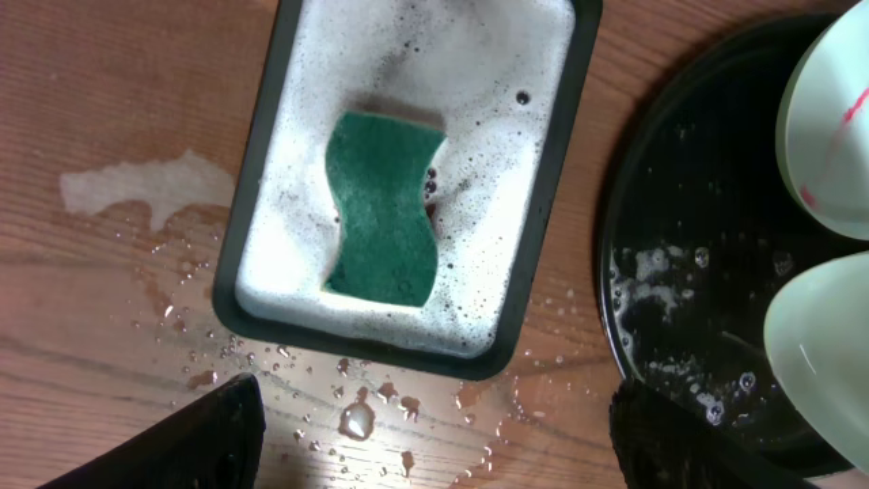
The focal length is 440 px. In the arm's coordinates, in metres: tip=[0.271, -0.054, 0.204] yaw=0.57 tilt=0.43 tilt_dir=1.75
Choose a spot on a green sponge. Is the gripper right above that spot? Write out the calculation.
Green sponge: at (382, 148)
Spot straight below the gripper: (384, 281)
Gap right in the image ≈ -0.002 m
Gap up in the image ≈ 0.082 m
Image right, in the arm's axes = (cos(yaw), sin(yaw)) = (cos(0.57), sin(0.57)) = (0.842, 0.540)
Image up, in the arm's axes = (-sin(yaw), cos(yaw)) = (-0.540, 0.842)
Move = gap right × image right + gap up × image up = -0.002 × (0.842, 0.540) + 0.082 × (-0.540, 0.842) = (-0.046, 0.068) m
Target = tip + move = (0.271, -0.054) + (-0.046, 0.068) = (0.225, 0.014) m
Distance to move = √((-0.046)² + 0.068²) = 0.082 m
Lined up (within 0.02 m)? 0.082 ≥ 0.02, so no
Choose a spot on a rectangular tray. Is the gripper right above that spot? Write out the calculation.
Rectangular tray: at (475, 364)
Spot straight below the gripper: (384, 281)
Gap right in the image ≈ 0.061 m
Gap up in the image ≈ -0.057 m
Image right, in the arm's axes = (cos(yaw), sin(yaw)) = (cos(0.57), sin(0.57)) = (0.842, 0.540)
Image up, in the arm's axes = (-sin(yaw), cos(yaw)) = (-0.540, 0.842)
Move = gap right × image right + gap up × image up = 0.061 × (0.842, 0.540) + (-0.057) × (-0.540, 0.842) = (0.082, -0.015) m
Target = tip + move = (0.271, -0.054) + (0.082, -0.015) = (0.353, -0.069) m
Distance to move = √(0.082² + (-0.015)²) = 0.083 m
Lined up (within 0.02 m)? 0.083 ≥ 0.02, so no
